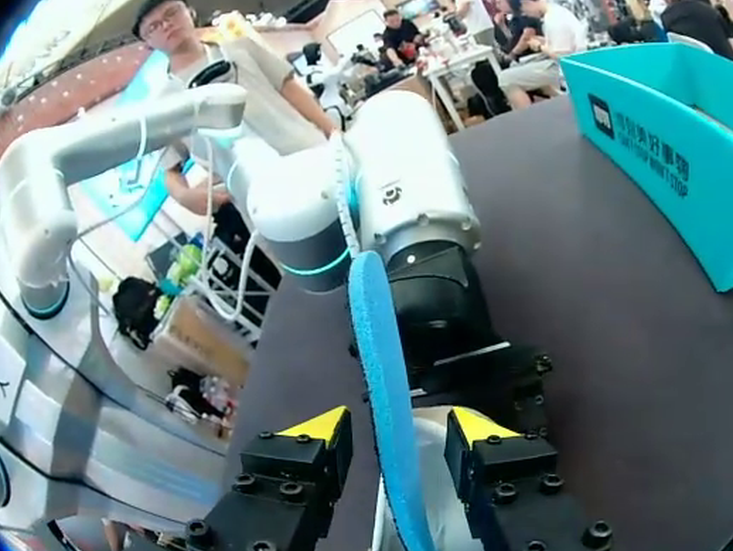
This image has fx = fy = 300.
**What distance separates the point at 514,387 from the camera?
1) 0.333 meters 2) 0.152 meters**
2

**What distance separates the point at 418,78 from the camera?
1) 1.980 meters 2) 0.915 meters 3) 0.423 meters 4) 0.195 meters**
1

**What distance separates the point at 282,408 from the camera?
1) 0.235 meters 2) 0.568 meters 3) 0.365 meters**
3

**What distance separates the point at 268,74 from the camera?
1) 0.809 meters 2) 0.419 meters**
1

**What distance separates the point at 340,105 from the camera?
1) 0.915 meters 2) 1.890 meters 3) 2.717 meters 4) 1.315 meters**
3

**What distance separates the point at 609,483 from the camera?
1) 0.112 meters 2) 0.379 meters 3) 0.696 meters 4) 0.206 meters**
1

